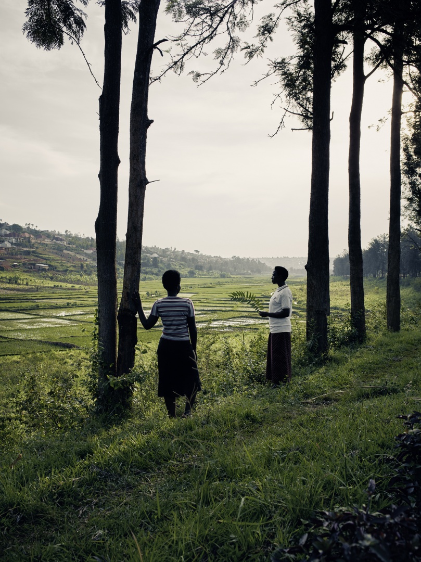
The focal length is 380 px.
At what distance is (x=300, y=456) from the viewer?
8.98 feet

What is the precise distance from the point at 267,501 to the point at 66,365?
57.1 feet

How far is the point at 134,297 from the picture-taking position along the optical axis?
204 inches

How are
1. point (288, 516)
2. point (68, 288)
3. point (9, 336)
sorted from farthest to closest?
point (68, 288), point (9, 336), point (288, 516)

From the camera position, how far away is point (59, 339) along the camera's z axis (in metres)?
26.7

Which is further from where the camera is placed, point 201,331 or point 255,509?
point 201,331

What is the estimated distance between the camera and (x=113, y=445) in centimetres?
331

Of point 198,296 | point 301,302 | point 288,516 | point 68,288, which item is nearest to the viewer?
point 288,516

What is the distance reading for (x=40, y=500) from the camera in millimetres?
2553

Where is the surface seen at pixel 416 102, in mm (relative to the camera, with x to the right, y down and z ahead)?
(7105, -6163, 12938)

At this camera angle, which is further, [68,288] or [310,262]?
[68,288]

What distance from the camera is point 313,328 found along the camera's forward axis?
7809 millimetres

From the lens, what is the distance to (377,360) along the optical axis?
6.69 metres

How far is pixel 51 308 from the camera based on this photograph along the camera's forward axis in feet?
140

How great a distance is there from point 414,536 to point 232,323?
3226 centimetres

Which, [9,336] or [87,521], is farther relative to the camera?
[9,336]

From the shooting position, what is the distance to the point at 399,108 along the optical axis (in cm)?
1164

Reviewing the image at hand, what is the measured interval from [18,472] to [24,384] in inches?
171

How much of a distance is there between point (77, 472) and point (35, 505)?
1.50 ft

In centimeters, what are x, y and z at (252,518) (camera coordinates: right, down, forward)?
(24, 135, 214)

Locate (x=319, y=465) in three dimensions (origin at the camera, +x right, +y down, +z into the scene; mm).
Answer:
(739, 1247, 2537)

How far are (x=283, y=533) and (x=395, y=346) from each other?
724cm

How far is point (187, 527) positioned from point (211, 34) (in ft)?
26.7
